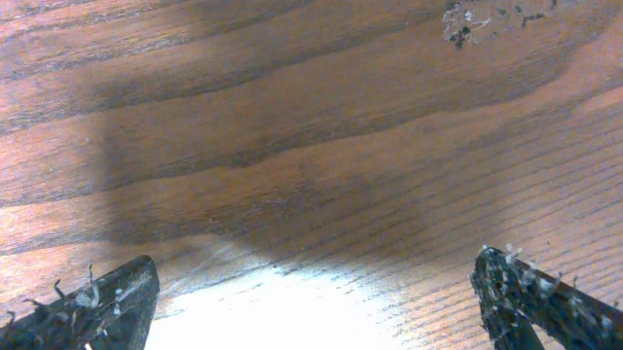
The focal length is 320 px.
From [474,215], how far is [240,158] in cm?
8.7

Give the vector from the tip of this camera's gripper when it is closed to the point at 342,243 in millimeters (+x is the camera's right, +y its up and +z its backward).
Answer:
(12, 10, -17)

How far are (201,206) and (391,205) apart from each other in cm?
6.6

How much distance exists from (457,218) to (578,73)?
70 millimetres

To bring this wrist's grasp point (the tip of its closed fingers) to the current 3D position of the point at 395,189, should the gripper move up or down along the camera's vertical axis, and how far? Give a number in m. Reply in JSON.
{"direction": "up", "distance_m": 0.029}

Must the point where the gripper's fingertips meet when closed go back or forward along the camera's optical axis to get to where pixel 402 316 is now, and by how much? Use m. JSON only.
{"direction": "forward", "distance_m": 0.022}

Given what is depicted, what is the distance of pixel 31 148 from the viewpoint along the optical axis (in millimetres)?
99

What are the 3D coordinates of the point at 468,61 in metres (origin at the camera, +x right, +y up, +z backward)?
(0.057, 0.040, -0.111)

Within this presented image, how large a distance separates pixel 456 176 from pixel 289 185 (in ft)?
0.198

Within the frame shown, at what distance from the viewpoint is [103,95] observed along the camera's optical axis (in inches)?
3.92

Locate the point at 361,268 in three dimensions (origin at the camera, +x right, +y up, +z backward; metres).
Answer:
(0.019, -0.034, -0.114)

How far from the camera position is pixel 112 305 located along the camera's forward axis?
0.074m

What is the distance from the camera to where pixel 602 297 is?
125 mm

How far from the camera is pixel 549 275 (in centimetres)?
12.1

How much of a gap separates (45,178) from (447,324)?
149mm

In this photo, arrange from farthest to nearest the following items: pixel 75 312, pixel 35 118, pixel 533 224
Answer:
pixel 533 224, pixel 35 118, pixel 75 312

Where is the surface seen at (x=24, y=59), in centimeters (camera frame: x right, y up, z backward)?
(-8.7, 3.5, -9.6)

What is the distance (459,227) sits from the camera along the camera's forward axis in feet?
0.382

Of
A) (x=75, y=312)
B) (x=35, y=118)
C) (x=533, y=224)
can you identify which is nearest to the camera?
(x=75, y=312)

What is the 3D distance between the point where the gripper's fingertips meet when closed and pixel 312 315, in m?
0.025

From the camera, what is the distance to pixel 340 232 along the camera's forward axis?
0.366 ft

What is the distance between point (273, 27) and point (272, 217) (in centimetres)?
6.3

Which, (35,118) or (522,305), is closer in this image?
(522,305)

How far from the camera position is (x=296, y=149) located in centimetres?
10.8

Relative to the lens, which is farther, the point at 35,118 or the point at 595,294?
the point at 595,294

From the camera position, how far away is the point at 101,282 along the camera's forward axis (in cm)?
7.6
